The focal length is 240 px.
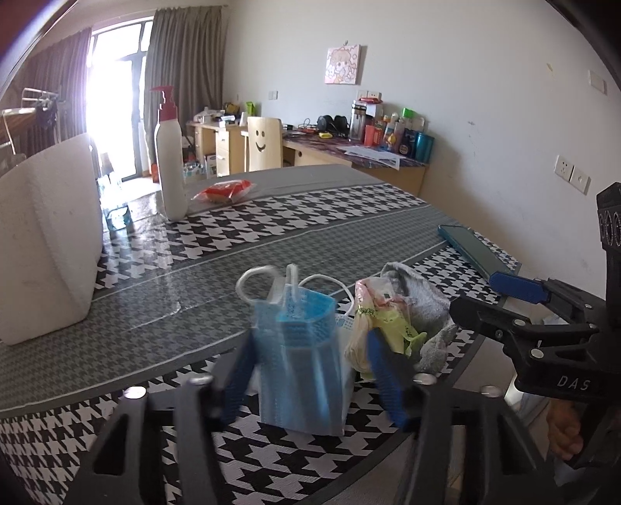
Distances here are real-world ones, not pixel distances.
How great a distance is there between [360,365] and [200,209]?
317mm

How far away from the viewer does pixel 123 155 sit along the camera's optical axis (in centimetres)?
234.9

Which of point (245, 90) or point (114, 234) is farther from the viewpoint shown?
point (245, 90)

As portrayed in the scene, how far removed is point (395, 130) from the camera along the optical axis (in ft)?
3.236

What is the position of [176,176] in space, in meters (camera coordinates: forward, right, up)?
(0.266, -0.183, 0.127)

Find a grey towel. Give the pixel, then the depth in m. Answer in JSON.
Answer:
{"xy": [420, 306], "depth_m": 0.166}

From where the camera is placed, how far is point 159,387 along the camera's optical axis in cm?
12.6

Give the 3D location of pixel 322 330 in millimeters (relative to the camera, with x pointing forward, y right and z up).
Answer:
(93, 4, -24)

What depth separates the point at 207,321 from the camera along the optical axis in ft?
0.586

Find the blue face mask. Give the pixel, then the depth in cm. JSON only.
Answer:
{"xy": [300, 361], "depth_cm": 9.6}

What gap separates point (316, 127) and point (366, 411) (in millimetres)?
1522

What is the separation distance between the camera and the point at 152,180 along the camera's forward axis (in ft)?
8.347

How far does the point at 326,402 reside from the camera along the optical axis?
104 mm

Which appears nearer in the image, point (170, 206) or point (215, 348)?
point (215, 348)

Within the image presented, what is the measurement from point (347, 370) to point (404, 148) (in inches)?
45.40

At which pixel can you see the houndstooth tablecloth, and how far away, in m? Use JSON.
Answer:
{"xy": [271, 229], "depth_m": 0.300}

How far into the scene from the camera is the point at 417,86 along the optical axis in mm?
852

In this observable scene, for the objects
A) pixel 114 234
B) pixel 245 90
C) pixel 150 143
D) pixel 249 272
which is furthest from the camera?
pixel 150 143

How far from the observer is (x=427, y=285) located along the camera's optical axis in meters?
0.171

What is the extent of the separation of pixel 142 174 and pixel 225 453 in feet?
12.810
